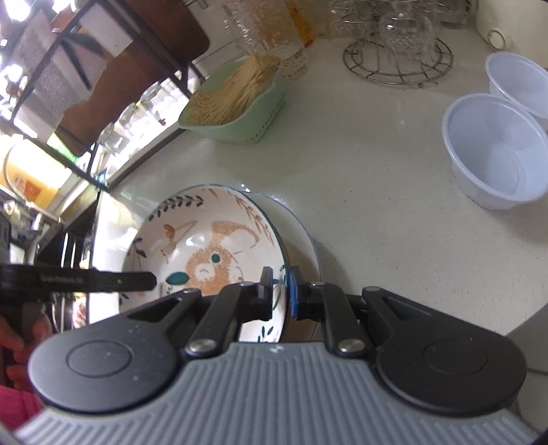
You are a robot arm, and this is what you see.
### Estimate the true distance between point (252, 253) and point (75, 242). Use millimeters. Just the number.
707

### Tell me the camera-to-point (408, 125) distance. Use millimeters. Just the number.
239

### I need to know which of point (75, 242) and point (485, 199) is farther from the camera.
point (75, 242)

